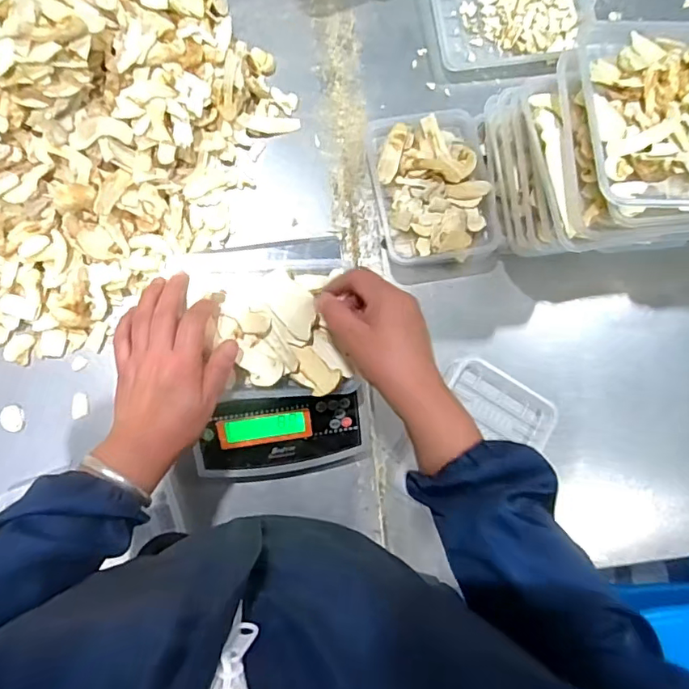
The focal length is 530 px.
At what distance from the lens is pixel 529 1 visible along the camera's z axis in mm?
701

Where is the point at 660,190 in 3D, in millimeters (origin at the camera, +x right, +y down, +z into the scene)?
(274, -134, 458)

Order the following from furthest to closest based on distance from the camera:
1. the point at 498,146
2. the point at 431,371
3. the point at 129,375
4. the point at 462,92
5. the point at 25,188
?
the point at 462,92 → the point at 498,146 → the point at 25,188 → the point at 129,375 → the point at 431,371

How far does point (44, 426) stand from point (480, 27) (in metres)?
0.73

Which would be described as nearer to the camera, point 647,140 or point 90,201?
point 647,140

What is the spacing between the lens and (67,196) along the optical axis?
54.6 cm

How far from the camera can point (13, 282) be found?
581mm

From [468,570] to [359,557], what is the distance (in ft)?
0.34

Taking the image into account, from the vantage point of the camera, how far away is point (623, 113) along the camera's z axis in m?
0.46

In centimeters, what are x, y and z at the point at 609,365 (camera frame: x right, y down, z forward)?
(32.9, 2.7, 65.7)

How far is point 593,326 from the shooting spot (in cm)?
65.7

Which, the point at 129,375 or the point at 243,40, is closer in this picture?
the point at 129,375

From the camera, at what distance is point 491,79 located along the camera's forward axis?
688mm

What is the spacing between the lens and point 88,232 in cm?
58.1

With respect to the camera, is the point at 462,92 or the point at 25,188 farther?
the point at 462,92

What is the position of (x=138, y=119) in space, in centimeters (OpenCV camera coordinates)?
(-21.8, -23.8, 55.9)

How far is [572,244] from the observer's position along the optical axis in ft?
1.72

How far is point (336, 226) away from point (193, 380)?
0.940 feet

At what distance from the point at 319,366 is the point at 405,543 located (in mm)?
250

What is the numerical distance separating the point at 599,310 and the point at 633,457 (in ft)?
0.61

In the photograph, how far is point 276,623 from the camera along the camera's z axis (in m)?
0.23

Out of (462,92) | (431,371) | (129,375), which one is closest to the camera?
(431,371)

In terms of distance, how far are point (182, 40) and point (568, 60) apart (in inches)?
16.31
